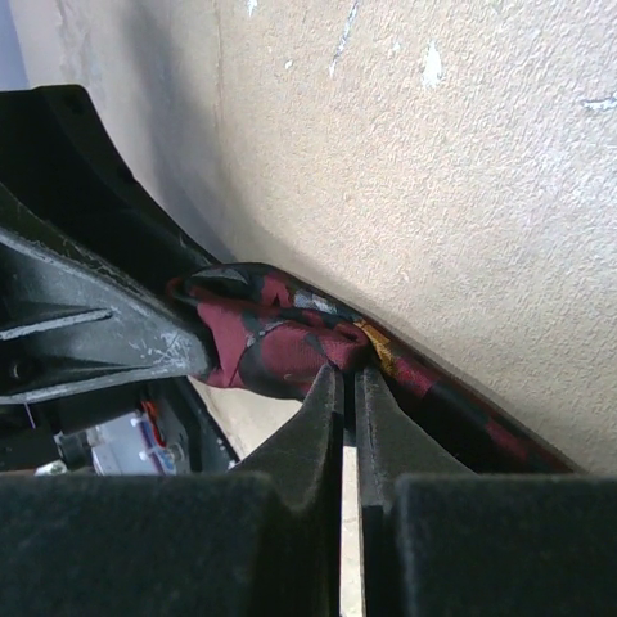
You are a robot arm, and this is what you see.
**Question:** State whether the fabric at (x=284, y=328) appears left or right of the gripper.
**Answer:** left

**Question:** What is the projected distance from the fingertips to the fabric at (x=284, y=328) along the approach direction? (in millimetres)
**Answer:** 13

